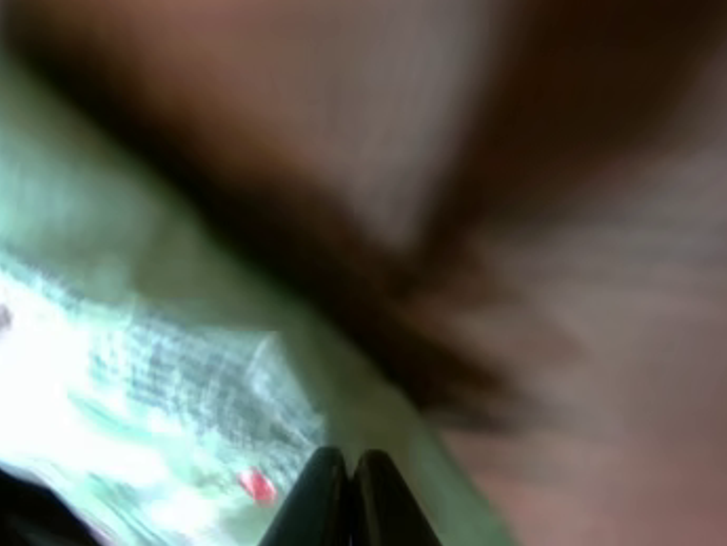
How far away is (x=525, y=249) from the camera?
9.0cm

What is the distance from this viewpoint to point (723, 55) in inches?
2.50

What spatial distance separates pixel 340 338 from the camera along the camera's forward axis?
12.0cm

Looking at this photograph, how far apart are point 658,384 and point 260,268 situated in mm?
63

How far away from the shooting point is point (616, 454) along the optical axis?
0.386 feet

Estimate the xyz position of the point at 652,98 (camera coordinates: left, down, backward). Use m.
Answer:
(-0.029, -0.018, -0.069)

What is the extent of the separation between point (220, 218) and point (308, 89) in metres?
0.032

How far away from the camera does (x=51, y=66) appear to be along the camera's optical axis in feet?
0.312

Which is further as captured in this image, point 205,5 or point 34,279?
point 34,279

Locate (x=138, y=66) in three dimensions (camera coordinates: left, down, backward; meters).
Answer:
(0.030, -0.028, -0.089)

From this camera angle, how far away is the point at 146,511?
0.385 feet

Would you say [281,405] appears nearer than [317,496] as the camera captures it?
No

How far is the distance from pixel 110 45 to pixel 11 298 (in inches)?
1.78

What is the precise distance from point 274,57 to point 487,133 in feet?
0.088

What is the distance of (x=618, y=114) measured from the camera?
0.071 m

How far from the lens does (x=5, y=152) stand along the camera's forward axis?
3.88 inches

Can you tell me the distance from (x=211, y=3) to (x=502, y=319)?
0.059 metres

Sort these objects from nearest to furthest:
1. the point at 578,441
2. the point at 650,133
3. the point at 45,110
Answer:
1. the point at 650,133
2. the point at 45,110
3. the point at 578,441

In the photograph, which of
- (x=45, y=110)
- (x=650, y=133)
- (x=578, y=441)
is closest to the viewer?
(x=650, y=133)

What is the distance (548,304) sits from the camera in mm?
96

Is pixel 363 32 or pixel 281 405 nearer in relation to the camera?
pixel 363 32

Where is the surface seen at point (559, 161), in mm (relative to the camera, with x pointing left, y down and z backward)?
(-22, -13, -78)

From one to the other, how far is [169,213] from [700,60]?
0.242 feet
